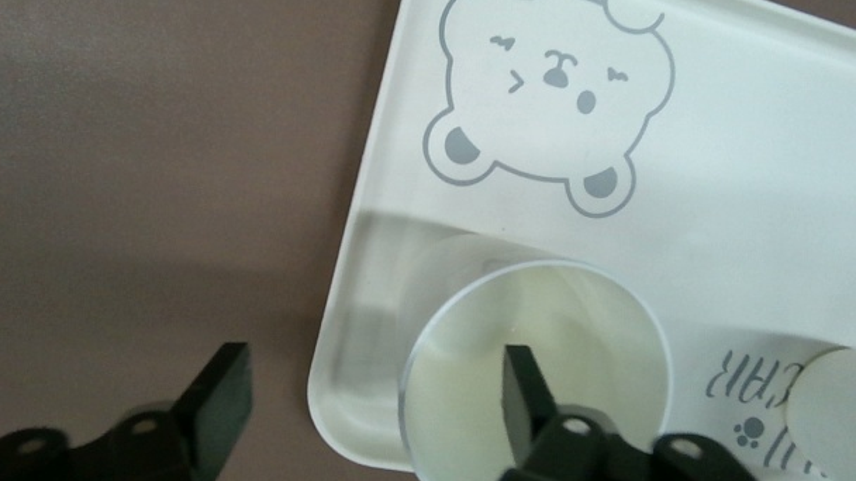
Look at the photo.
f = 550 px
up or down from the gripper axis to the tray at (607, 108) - up
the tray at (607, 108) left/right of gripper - right
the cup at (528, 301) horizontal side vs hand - right
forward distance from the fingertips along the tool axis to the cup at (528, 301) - 5.7 cm
